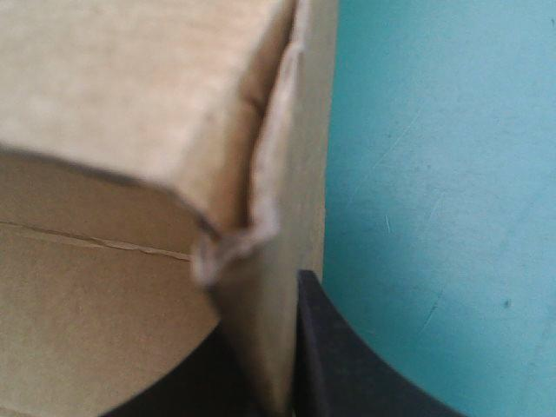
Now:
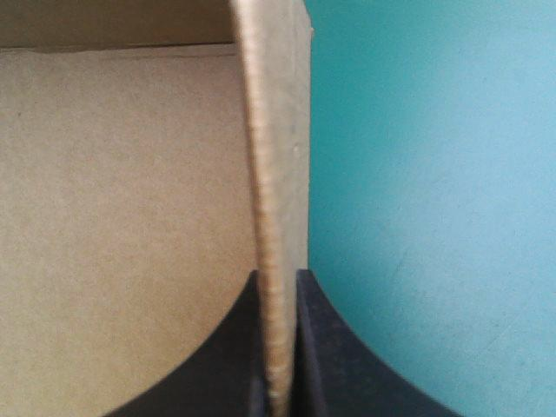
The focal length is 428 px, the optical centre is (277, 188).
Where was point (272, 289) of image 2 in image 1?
moved
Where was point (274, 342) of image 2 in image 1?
moved
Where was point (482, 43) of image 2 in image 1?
out of view
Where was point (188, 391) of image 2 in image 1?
on the gripper
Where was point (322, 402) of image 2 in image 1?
on the gripper
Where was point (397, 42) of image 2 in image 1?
out of view
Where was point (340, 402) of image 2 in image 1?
on the gripper
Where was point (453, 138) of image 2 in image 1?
out of view
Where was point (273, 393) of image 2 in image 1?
moved
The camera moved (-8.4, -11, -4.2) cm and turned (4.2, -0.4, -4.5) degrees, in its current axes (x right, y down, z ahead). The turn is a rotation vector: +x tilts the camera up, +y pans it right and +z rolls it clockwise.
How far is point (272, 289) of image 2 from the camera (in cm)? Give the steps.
Same point in image 1: it moved, so can't triangulate
Depth by eye ≈ 8.8 cm
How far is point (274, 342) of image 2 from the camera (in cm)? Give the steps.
Same point in image 1: it moved, so can't triangulate
Depth by eye ≈ 8.5 cm
